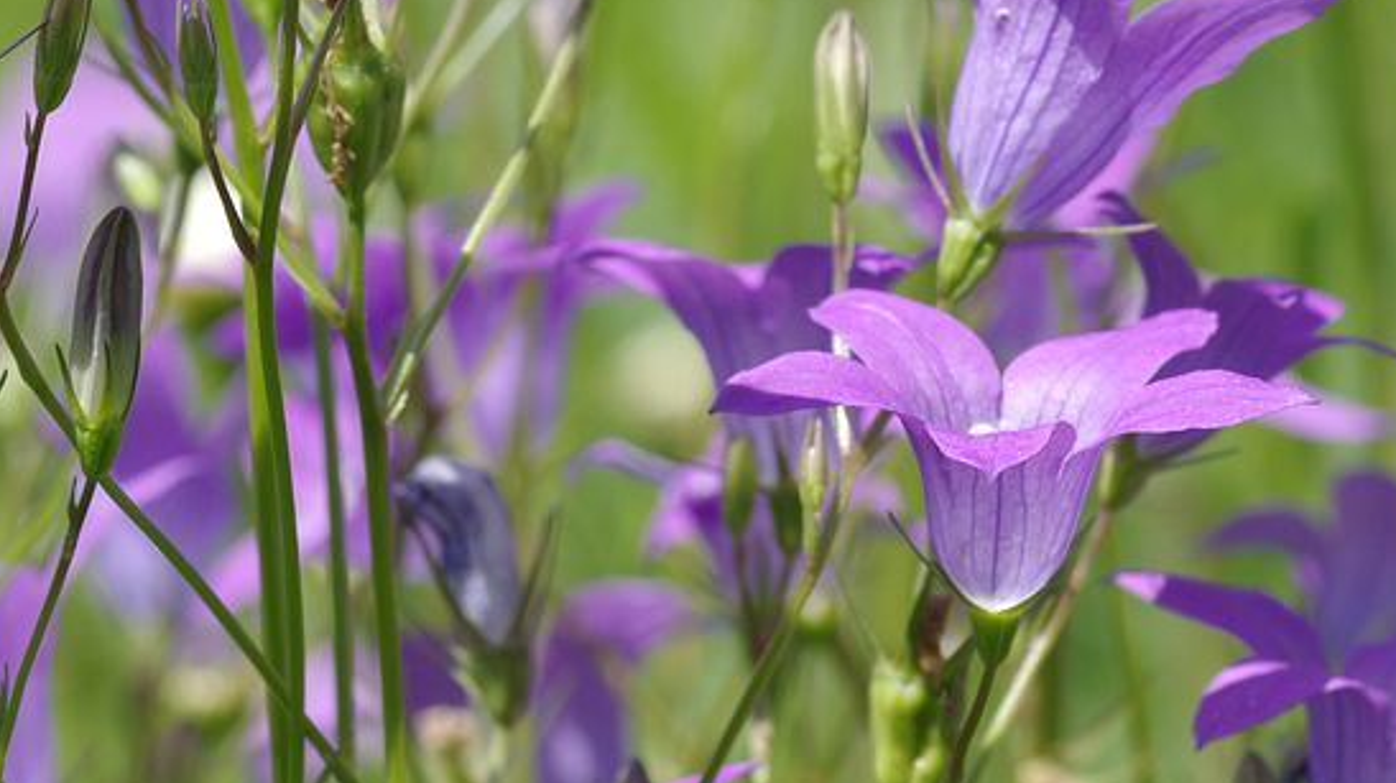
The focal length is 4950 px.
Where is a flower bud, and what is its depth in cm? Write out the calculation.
Position in the image: (103, 337)
Edges: (93, 480), (118, 205)
Apparent size = √((118 - 93)² + (480 - 205)²) = 276 px
True size ≈ 1.5 cm
Distance = focal length · true size / apparent size = 4950 · 1.5 / 276 = 26.9 cm
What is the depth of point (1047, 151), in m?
0.280
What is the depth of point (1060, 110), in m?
0.278
